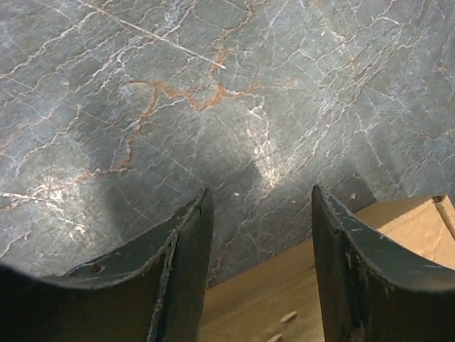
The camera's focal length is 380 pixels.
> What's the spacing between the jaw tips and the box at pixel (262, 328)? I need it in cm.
4.6
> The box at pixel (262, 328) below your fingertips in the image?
yes
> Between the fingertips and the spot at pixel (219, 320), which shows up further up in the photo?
the fingertips
